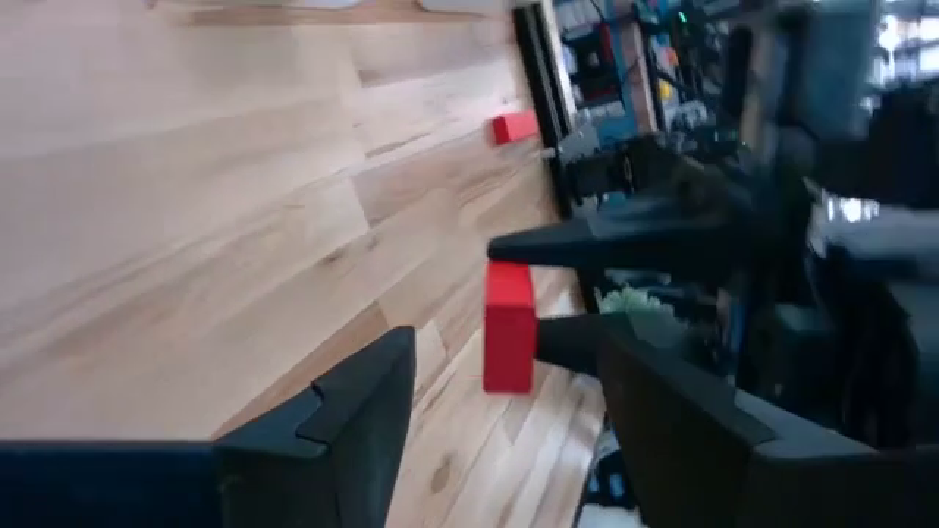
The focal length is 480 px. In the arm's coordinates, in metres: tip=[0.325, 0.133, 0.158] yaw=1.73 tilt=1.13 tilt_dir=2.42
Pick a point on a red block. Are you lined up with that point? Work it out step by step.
Red block: at (509, 324)
Going straight down, the gripper lands at: (146, 371)
Gap right in the picture ~ 0.035 m
Gap up in the picture ~ 0.012 m
Picture right, in the arm's axes = (cos(yaw), sin(yaw)) = (cos(1.73), sin(1.73)) = (-0.159, 0.987)
Picture up, in the arm's axes = (-sin(yaw), cos(yaw)) = (-0.987, -0.159)
Move = gap right * picture right + gap up * picture up = 0.035 * (-0.159, 0.987) + 0.012 * (-0.987, -0.159) = (-0.017, 0.033) m
Target = tip + move = (0.325, 0.133) + (-0.017, 0.033) = (0.308, 0.166) m
Length of the move = sqrt((-0.017)**2 + 0.033**2) = 0.037 m
Lined up (within 0.02 m)? 0.037 >= 0.02, so no
